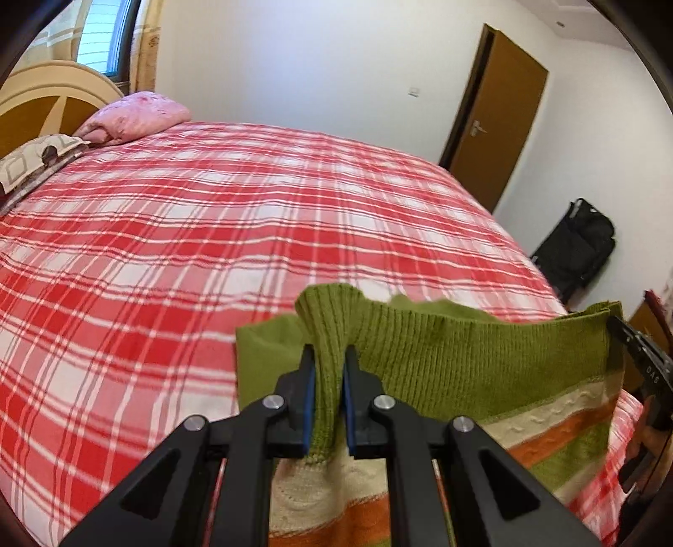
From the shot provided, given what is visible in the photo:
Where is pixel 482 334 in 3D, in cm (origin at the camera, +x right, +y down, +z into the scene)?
(9.6, 3.0, 13.9)

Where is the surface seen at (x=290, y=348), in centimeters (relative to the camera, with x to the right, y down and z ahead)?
(-3.4, 5.5, 22.4)

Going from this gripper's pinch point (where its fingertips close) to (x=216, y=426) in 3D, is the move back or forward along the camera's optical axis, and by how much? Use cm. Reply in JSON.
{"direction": "back", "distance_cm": 6.5}

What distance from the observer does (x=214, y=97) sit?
58.31 inches

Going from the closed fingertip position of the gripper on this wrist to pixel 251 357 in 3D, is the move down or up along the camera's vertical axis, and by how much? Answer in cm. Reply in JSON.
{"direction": "down", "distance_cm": 2.7}

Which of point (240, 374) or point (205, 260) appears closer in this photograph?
point (240, 374)

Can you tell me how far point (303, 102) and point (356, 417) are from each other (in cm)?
217.5

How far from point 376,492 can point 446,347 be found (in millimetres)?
89

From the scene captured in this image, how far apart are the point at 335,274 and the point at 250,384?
0.620ft

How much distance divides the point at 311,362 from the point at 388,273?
28.3cm

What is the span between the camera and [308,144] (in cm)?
87.2

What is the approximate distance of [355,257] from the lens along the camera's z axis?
14.77 inches

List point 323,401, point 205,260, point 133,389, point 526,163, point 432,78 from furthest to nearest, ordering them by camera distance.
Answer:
point 526,163 → point 432,78 → point 205,260 → point 133,389 → point 323,401

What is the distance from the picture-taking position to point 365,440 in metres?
0.065

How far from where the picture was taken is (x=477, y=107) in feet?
5.011

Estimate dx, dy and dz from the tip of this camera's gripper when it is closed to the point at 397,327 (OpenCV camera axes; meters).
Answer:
(0.039, -0.012, 0.010)

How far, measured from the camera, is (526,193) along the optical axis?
191.5 cm

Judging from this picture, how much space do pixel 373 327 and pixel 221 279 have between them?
219 millimetres

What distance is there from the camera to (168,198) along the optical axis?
1.329 feet

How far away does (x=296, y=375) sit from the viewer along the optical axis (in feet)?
0.305

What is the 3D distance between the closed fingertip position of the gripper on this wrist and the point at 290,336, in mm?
113

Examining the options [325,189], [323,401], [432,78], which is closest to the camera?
[323,401]

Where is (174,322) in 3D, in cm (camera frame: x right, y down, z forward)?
(-16.2, 3.7, 23.4)

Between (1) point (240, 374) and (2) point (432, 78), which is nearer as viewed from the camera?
(1) point (240, 374)

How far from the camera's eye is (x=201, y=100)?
4.817ft

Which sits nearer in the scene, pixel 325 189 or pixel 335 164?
pixel 325 189

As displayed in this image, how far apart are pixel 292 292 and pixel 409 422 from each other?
0.244m
